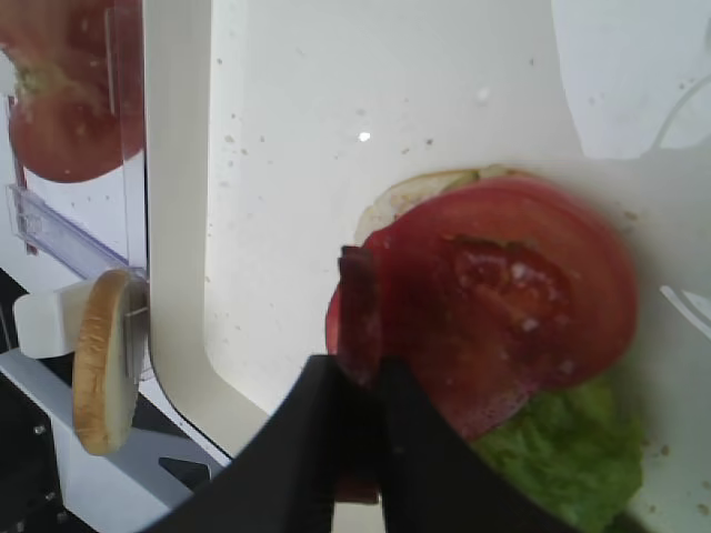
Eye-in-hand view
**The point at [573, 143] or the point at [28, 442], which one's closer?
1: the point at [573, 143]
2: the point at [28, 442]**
1

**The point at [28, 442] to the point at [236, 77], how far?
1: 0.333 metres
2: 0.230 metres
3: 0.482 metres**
1

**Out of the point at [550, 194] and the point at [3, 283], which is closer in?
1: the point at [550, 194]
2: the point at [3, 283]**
1

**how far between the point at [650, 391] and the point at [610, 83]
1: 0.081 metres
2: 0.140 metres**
1

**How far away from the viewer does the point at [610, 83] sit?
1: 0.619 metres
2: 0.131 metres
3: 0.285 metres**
2

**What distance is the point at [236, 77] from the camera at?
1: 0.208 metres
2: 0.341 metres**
1

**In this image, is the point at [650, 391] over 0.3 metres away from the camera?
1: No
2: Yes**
1

